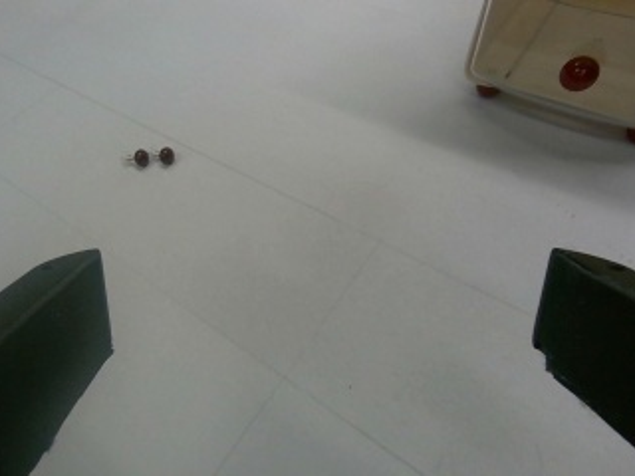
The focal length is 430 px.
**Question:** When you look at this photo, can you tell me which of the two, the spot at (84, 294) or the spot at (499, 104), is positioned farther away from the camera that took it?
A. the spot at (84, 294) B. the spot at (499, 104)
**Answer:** B

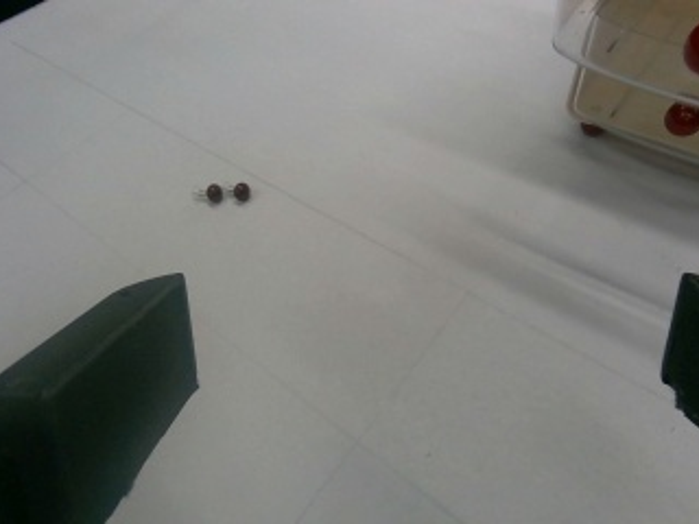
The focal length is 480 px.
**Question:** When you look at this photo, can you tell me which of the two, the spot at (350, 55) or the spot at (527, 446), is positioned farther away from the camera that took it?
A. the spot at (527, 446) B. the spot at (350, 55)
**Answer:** B

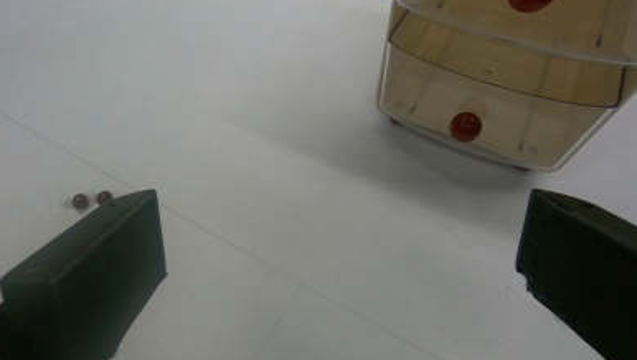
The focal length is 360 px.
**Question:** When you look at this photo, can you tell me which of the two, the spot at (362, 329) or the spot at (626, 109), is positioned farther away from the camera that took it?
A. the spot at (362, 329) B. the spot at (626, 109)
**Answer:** B

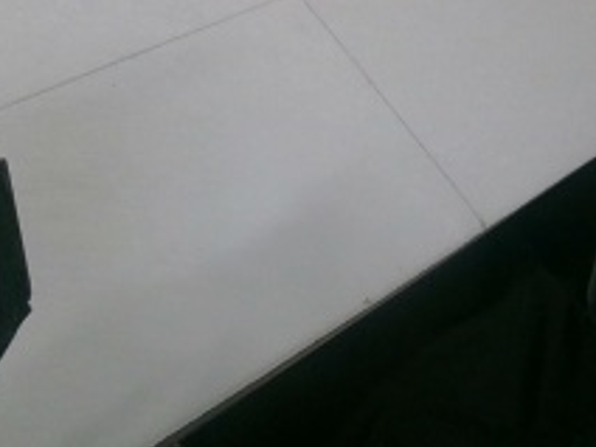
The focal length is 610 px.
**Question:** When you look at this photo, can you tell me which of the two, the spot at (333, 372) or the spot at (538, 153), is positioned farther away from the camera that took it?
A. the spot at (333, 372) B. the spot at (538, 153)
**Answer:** B

